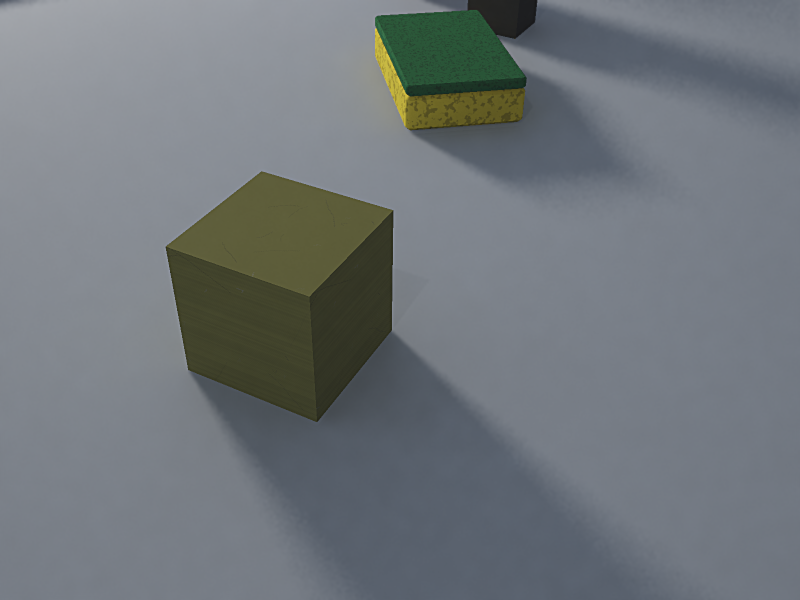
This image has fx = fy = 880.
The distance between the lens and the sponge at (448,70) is 45.7 cm.
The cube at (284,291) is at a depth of 26.6 cm.
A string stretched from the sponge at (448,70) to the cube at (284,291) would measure 23.2 cm.
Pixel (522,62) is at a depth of 52.9 cm.
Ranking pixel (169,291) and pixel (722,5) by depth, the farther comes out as pixel (722,5).
